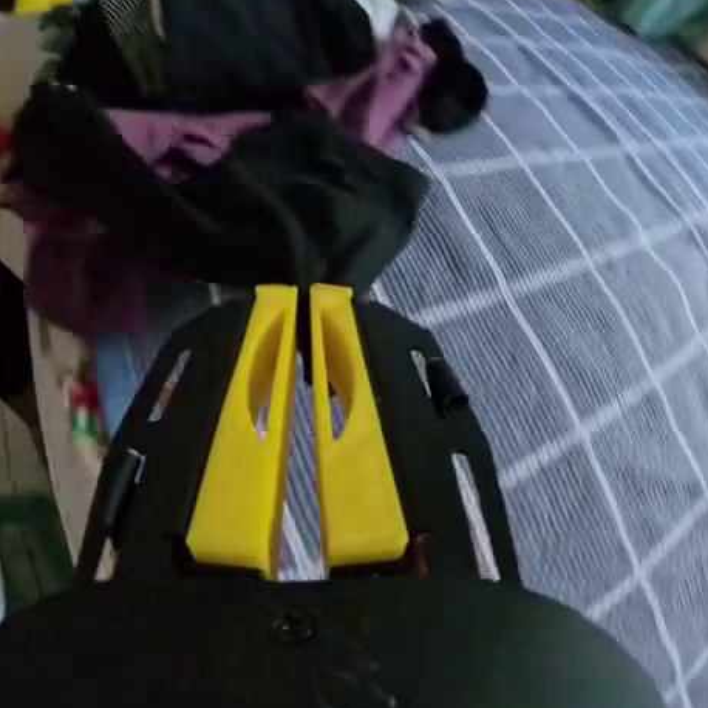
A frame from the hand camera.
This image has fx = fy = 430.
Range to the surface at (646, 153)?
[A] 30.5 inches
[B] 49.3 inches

A

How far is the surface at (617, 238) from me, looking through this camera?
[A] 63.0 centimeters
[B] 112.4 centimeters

A

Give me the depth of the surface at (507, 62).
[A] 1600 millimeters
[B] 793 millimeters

B

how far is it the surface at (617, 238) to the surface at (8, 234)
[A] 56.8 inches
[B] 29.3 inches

A

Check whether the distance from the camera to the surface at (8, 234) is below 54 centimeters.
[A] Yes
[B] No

B

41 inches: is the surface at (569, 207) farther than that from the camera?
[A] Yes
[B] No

B

